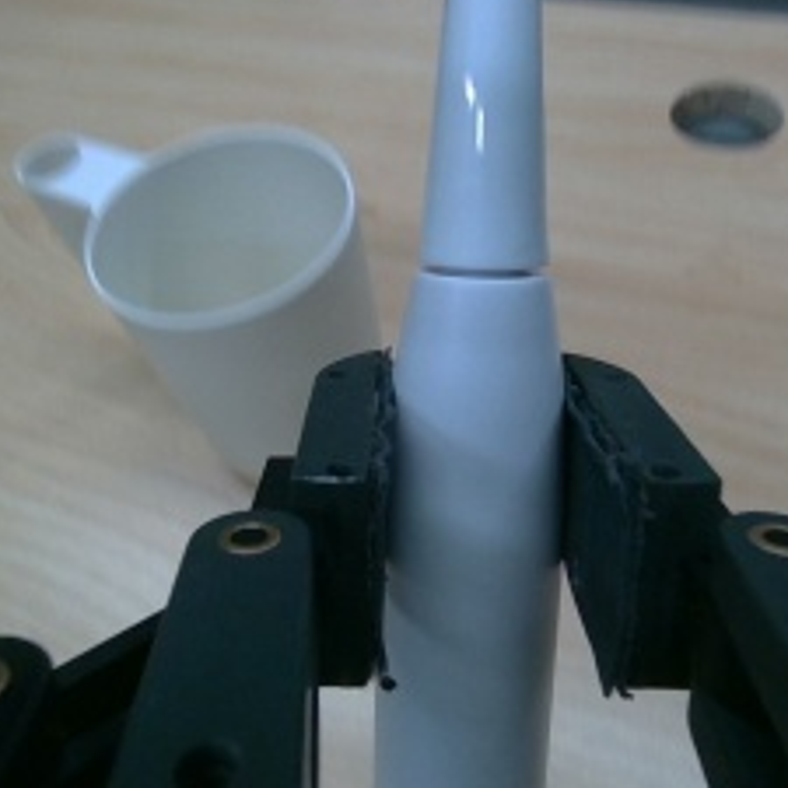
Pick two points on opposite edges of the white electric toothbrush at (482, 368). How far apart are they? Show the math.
Actual size ≈ 1.9 cm
Endpoints: (396, 364), (557, 373)
Size in pixels = √((557 - 396)² + (373 - 364)²) = 161 px
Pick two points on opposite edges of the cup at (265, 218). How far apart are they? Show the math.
Actual size ≈ 7.1 cm
Endpoints: (127, 323), (342, 160)
Size in pixels = √((342 - 127)² + (323 - 160)²) = 270 px
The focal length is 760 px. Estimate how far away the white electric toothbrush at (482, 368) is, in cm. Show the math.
Distance from the camera = focal length × actual size / size in pixels = 760 × 1.9 / 161 = 9.0 cm
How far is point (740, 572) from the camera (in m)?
0.065
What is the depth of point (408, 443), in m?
0.090
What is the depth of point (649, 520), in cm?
7.2
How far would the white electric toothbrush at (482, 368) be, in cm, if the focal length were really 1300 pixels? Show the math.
Distance from the camera = focal length × actual size / size in pixels = 1300 × 1.9 / 161 = 15.3 cm
